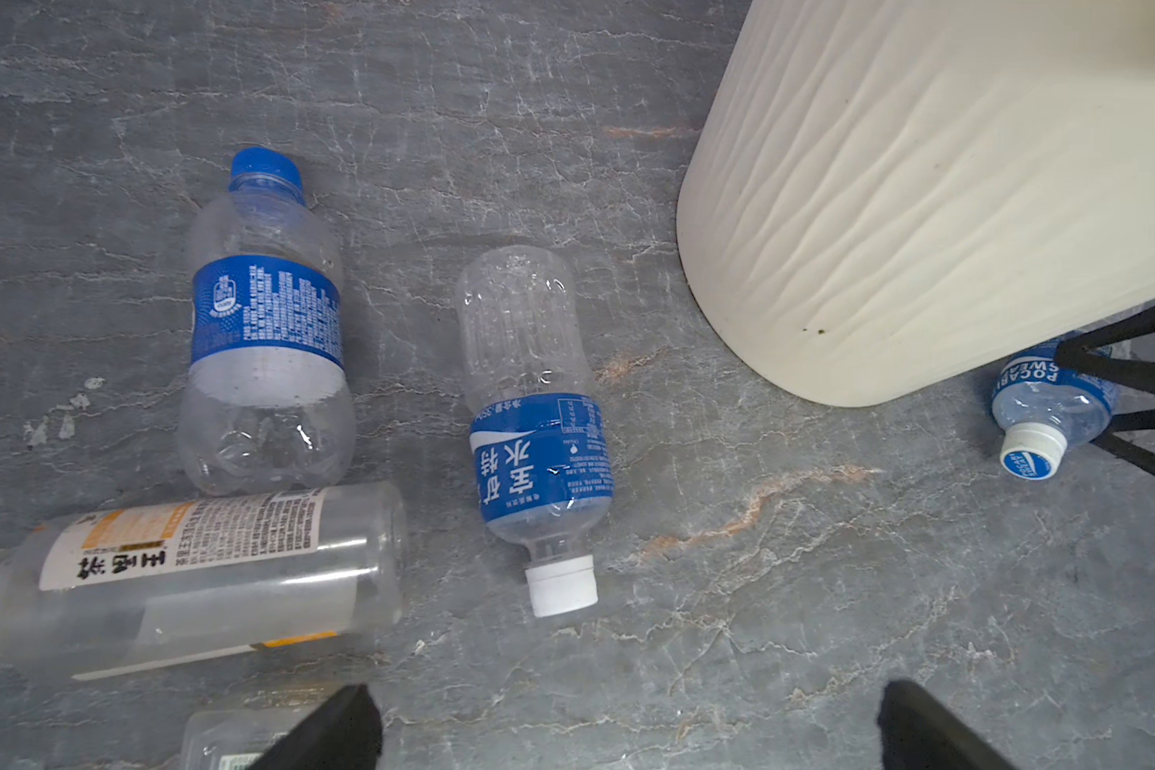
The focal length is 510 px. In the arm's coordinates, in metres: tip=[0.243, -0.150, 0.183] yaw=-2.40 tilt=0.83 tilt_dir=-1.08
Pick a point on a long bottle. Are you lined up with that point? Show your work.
Long bottle: pixel (541, 451)
Where the gripper would land, going straight down: (518, 655)
Gap right in the image ≈ -0.001 m
Gap up in the image ≈ 0.080 m
Image right, in the arm's axes = (cos(yaw), sin(yaw)) = (cos(-2.40), sin(-2.40)) = (-0.737, -0.675)
Image up, in the arm's axes = (-sin(yaw), cos(yaw)) = (0.675, -0.737)
Move = gap right × image right + gap up × image up = -0.001 × (-0.737, -0.675) + 0.080 × (0.675, -0.737) = (0.055, -0.058) m
New position = tip + move = (0.243, -0.150) + (0.055, -0.058) = (0.298, -0.208) m
Length of the move = √(0.055² + (-0.058)²) = 0.080 m
Lined up (within 0.02 m)? 0.080 ≥ 0.02, so no
